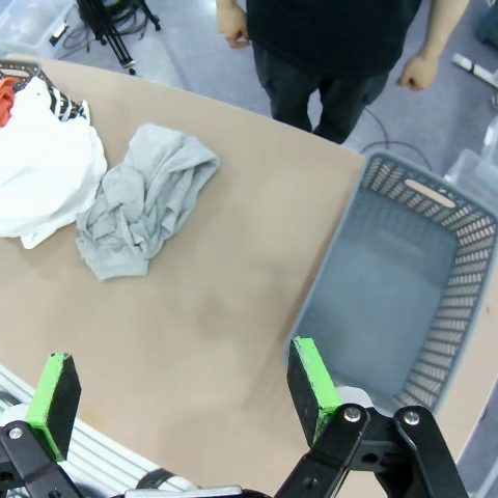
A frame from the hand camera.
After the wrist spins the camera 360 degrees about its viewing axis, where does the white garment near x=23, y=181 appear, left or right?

left

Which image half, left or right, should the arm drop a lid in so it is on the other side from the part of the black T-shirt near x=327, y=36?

left

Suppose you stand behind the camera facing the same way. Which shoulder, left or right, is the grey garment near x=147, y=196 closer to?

left

